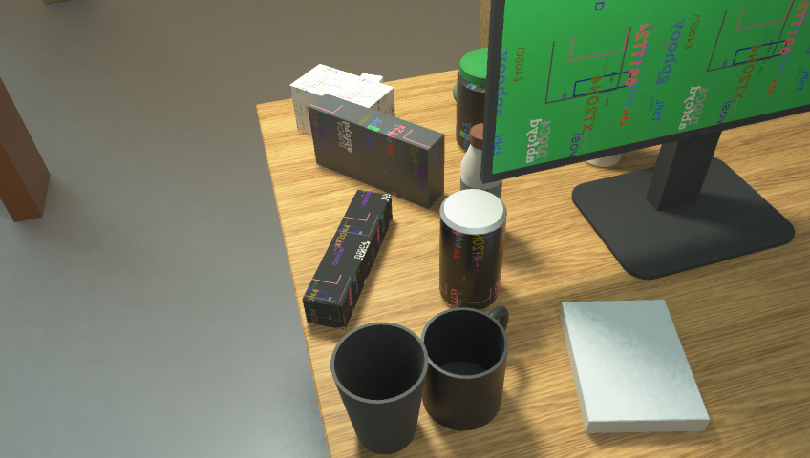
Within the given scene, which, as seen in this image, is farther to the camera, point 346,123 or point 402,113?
point 402,113

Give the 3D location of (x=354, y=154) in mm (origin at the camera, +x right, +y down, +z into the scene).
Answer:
(-64, -96, 842)

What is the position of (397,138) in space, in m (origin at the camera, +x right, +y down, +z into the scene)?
(-0.009, -0.108, 0.780)

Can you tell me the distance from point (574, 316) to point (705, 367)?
133 mm

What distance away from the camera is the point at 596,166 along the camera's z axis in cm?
87.6

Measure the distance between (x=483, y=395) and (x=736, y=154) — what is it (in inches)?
21.90

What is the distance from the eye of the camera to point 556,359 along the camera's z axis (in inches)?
25.81

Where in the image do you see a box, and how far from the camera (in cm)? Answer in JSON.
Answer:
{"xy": [630, 367], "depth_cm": 62.1}

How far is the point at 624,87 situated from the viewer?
635 millimetres

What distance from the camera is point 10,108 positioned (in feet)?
6.569

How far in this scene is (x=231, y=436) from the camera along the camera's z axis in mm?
1500

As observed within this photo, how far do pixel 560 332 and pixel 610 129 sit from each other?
8.47 inches

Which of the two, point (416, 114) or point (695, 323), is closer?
point (695, 323)

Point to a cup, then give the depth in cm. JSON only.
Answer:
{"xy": [381, 375], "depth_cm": 60.2}

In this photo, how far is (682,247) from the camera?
2.458ft

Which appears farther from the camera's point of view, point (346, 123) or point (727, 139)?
point (727, 139)

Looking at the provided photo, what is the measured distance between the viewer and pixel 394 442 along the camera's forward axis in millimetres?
569

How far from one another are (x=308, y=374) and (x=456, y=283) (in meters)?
1.031

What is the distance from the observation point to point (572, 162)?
26.91 inches
